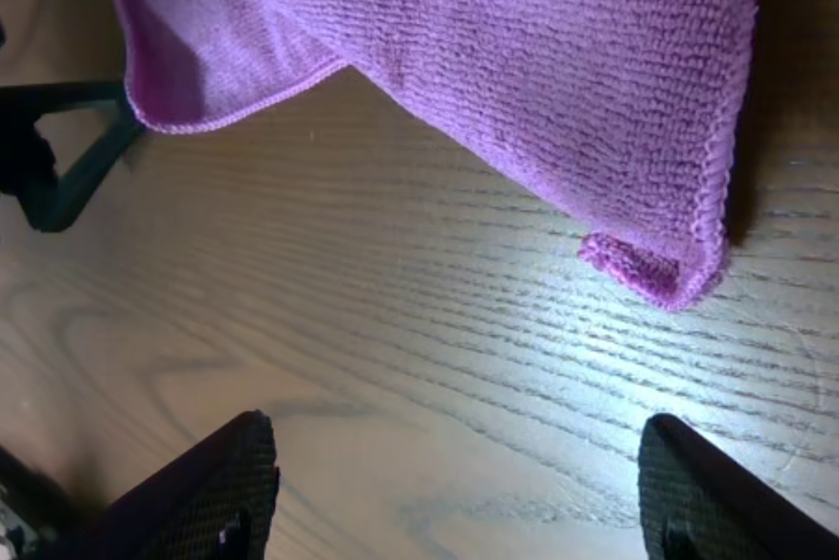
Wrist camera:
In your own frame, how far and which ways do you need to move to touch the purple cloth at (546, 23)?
Right 2.0cm, up 5.9cm, forward 6.9cm
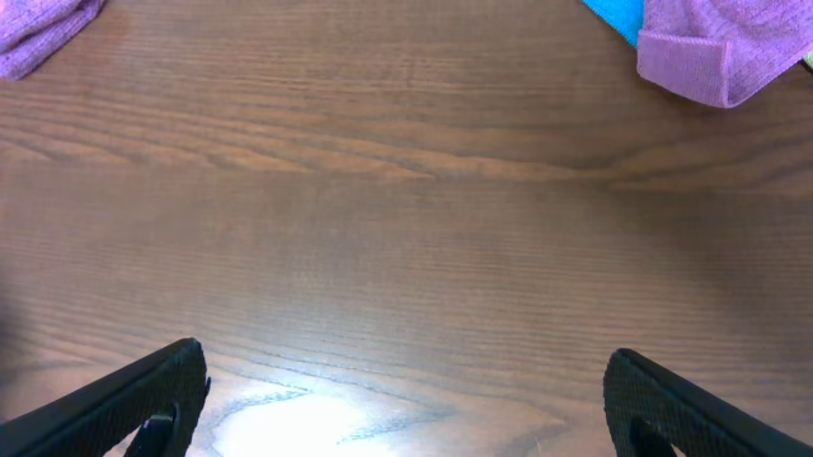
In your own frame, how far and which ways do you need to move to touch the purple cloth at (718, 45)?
Right 22.9cm, up 6.8cm, forward 25.6cm
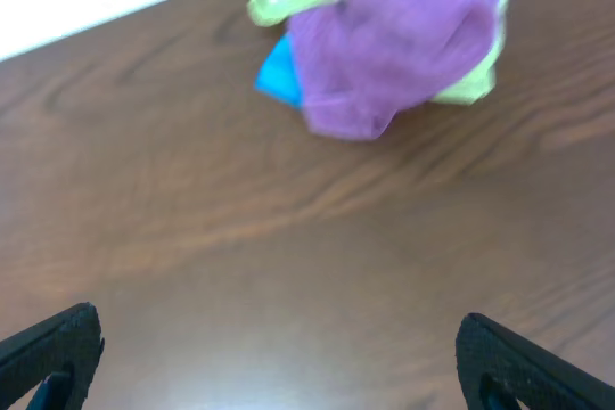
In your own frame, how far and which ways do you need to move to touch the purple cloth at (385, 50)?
Right 10.4cm, up 5.8cm, forward 31.7cm
